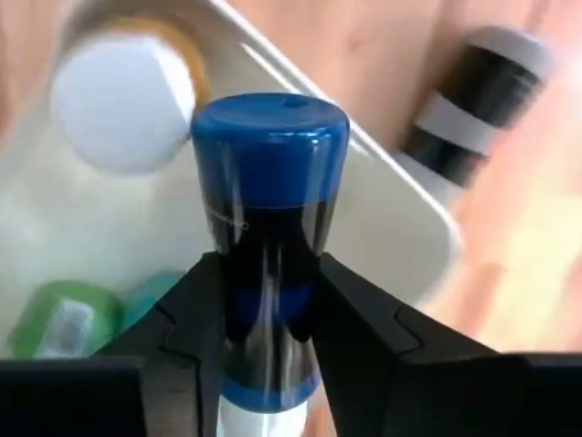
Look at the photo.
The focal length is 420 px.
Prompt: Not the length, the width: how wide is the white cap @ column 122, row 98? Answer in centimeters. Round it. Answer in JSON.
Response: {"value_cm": 3}

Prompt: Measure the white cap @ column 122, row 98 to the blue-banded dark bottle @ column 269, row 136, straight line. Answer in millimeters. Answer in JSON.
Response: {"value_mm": 32}

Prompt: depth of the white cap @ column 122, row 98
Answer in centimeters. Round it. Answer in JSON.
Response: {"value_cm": 8}

